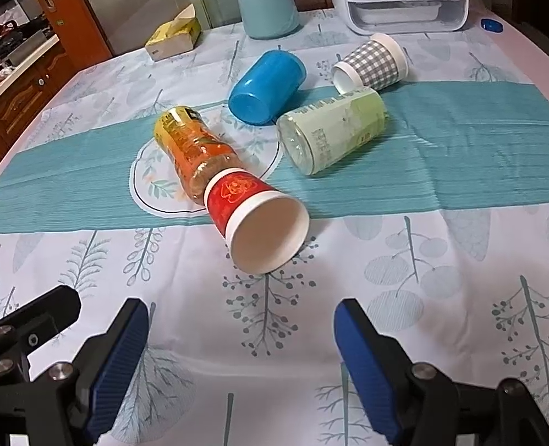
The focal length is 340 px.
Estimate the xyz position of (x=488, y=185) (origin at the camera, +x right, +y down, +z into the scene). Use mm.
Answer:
(218, -36, 290)

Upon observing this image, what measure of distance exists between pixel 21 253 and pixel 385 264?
44.7cm

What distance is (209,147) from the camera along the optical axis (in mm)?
309

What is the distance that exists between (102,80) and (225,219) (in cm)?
65.3

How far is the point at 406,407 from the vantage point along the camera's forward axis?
0.070 metres

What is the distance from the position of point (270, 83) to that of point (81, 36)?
72.9 centimetres

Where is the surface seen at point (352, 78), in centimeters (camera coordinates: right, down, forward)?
(9.7, -17.1, 37.0)

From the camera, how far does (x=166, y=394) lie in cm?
23.0

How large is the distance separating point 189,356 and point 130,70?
67.2cm

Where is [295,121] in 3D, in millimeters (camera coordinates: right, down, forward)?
(20, -93, 300)

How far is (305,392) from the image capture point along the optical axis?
217 mm

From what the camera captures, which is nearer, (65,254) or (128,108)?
(65,254)

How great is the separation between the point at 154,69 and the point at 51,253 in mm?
458

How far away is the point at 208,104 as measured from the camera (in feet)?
1.562

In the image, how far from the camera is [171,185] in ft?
1.241

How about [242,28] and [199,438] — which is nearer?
[199,438]

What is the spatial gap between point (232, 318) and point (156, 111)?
38.5cm

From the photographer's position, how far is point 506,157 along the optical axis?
0.305 metres

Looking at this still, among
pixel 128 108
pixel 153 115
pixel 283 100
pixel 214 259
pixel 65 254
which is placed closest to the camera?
pixel 214 259

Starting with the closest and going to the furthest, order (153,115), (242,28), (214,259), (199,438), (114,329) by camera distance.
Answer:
(114,329) → (199,438) → (214,259) → (153,115) → (242,28)

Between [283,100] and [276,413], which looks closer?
[276,413]

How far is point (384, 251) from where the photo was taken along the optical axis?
275mm

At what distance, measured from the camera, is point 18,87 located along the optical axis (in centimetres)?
121.1
